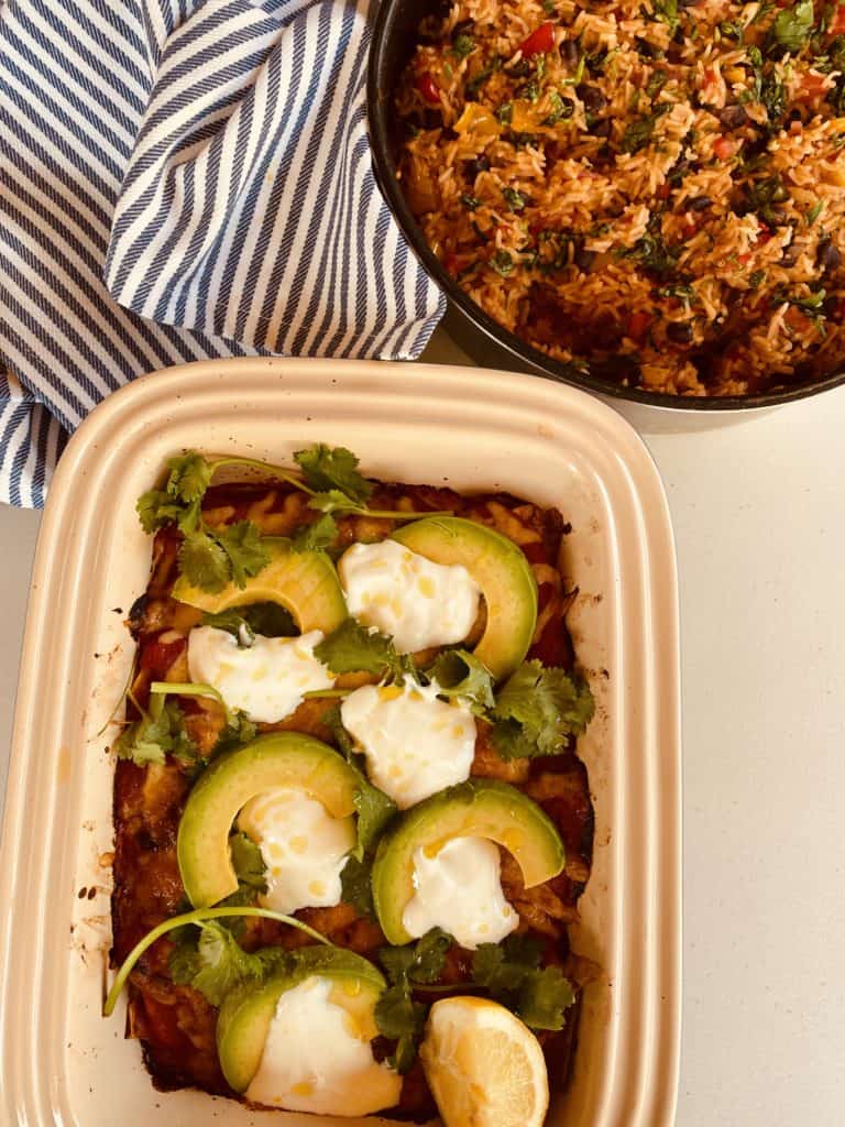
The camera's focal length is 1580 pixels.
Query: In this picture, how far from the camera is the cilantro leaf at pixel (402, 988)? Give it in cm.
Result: 62.7 centimetres
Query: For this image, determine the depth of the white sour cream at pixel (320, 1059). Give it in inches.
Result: 24.6 inches
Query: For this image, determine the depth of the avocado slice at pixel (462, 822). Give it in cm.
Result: 62.6 centimetres
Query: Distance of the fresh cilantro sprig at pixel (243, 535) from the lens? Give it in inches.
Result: 24.7 inches
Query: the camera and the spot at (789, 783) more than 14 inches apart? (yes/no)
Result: yes
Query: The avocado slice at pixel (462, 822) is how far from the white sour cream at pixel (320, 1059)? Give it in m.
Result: 0.109 metres
